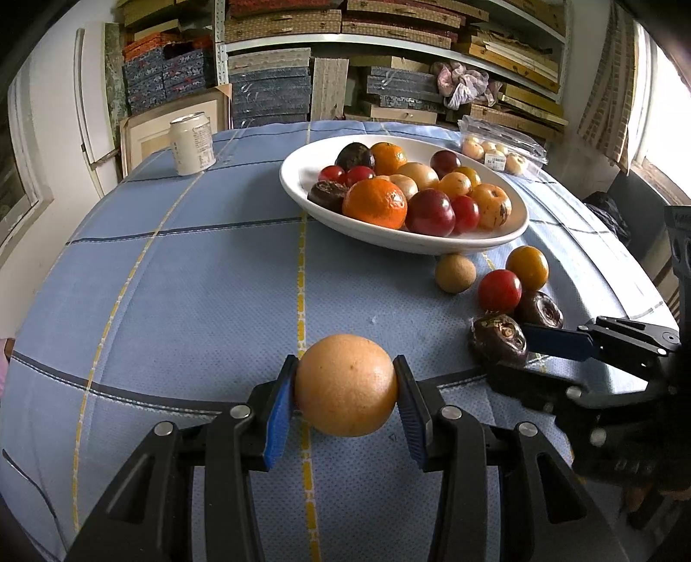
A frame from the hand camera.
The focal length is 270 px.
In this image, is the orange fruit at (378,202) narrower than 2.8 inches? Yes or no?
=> yes
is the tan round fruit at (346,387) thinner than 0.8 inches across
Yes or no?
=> no
